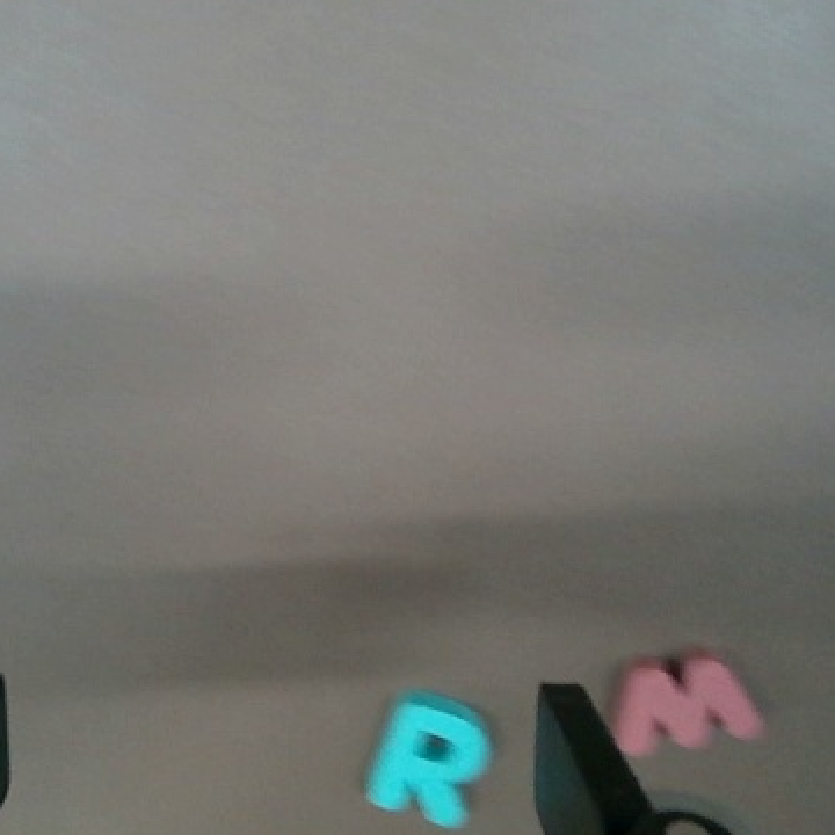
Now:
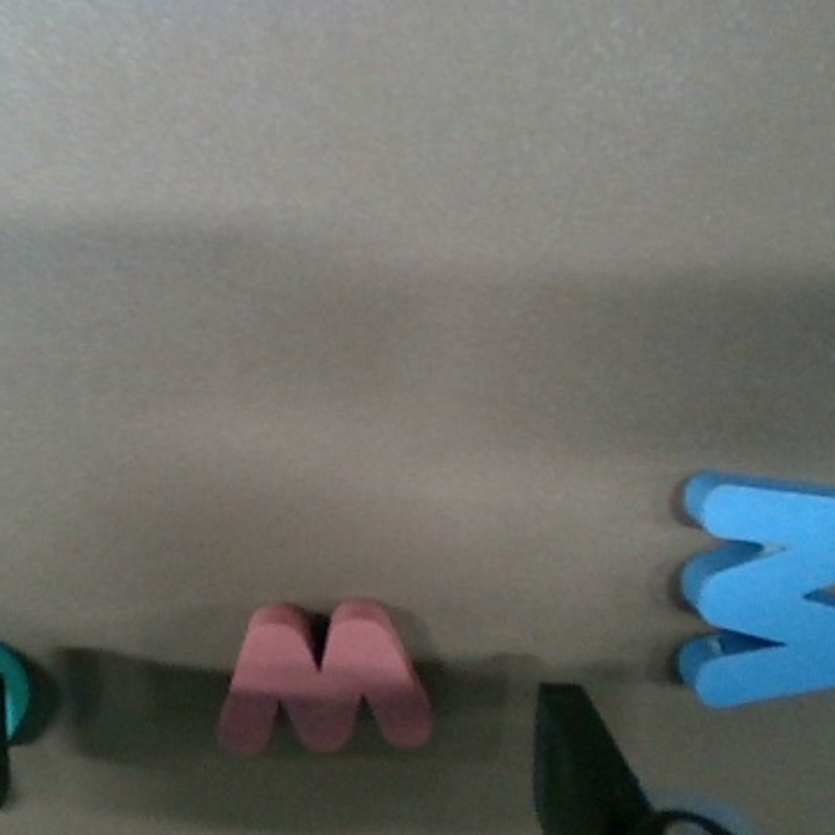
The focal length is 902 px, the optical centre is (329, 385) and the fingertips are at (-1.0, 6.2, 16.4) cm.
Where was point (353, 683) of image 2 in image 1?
[705, 702]
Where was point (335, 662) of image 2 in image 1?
[692, 688]
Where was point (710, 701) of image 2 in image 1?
out of view
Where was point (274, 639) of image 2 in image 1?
[650, 678]
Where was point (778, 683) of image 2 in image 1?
out of view
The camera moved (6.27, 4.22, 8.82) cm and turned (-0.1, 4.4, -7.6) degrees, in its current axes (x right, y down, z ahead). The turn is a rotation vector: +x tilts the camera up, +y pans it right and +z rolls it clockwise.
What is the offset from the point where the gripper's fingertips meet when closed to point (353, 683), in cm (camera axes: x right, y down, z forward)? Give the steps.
Match in image 1: (705, 702)
Lens distortion: small
Corrected for the turn = (705, 702) rotated by (0.1, -4.4, 7.6) degrees = (583, 733)
Shift in x = 583 - 353 = 230 px
Pixels from centre = 583 - 329 = 254 px
Depth = (focal length * move right - pixels from centre * move ahead) / shift = (902 * 6.27 - 254 * 8.82) / 230 = (5655.54 - 2240.28) / 230 = 3415.26 / 230 = 14.8 cm
Right of the camera = (x - centre x) * depth / focal length = (353 - 329) * 14.8 / 902 = 0.4 cm
Down from the camera = (y - centre y) * depth / focal length = (683 - 385) * 14.8 / 902 = 4.9 cm
From the fingertips = (right, down, depth) - fingertips = (0.4, 4.9, 14.8) - (-1.0, 6.2, 16.4) = (1.4, -1.3, -1.6) cm
Would the fingertips close on that exact spot? maybe
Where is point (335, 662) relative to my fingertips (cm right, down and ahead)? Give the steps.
Match in image 1: (692, 688)
Lens distortion: small
Corrected for the turn = (692, 688) rotated by (0.1, -4.4, 7.6) degrees = (572, 718)
Shift in x = 572 - 335 = 237 px
Pixels from centre = 572 - 329 = 243 px
Depth = (focal length * move right - pixels from centre * move ahead) / shift = (902 * 6.27 - 243 * 8.82) / 237 = (5655.54 - 2143.26) / 237 = 3512.28 / 237 = 14.8 cm
Right of the camera = (x - centre x) * depth / focal length = (335 - 329) * 14.8 / 902 = 0.1 cm
Down from the camera = (y - centre y) * depth / focal length = (662 - 385) * 14.8 / 902 = 4.5 cm
From the fingertips = (right, down, depth) - fingertips = (0.1, 4.5, 14.8) - (-1.0, 6.2, 16.4) = (1.1, -1.7, -1.6) cm
Would the fingertips close on that exact spot? maybe
